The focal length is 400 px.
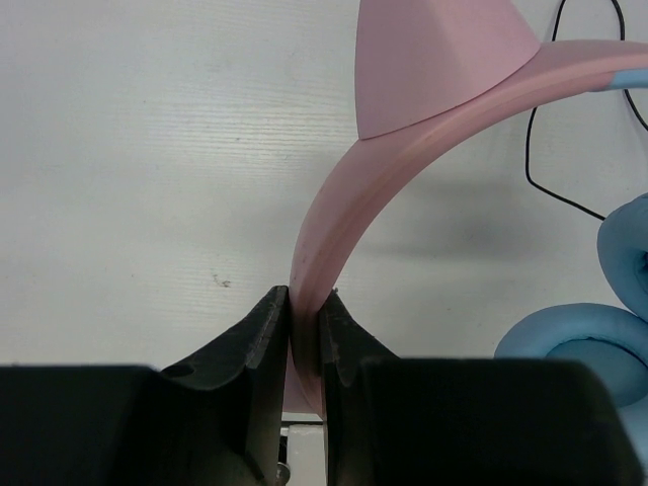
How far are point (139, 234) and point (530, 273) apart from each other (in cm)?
36.9

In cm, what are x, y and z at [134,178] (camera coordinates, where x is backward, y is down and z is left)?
(-34.8, -6.2, 16.4)

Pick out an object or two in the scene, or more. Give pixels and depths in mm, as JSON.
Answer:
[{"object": "pink cat-eared headband", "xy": [344, 192], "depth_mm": 106}]

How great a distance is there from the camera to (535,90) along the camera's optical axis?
3.47 inches

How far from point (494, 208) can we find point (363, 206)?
309 mm

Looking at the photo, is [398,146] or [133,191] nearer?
[398,146]

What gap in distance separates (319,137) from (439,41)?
265 millimetres

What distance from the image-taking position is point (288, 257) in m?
0.366

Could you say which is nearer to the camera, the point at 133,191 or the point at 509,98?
the point at 509,98

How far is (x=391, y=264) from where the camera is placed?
372 millimetres

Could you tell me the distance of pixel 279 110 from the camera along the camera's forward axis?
34.4 centimetres

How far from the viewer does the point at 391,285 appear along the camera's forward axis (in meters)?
0.375

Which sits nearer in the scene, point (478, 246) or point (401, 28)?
point (401, 28)

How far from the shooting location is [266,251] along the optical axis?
364 millimetres

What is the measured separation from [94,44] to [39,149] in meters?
0.102

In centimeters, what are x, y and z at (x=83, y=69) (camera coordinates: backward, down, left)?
(-33.0, -15.2, 20.0)

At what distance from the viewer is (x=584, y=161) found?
0.365 metres

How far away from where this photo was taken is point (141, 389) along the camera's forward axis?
3.6 centimetres
